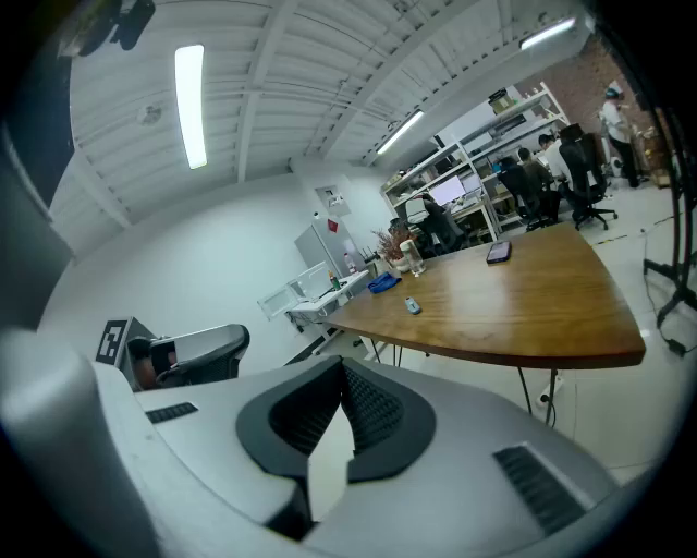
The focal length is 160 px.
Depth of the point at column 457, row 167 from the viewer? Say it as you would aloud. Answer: Two hundred forty-two centimetres.
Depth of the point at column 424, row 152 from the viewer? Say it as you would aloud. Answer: Three hundred six centimetres.
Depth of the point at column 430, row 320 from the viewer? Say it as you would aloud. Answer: Thirty-nine centimetres.
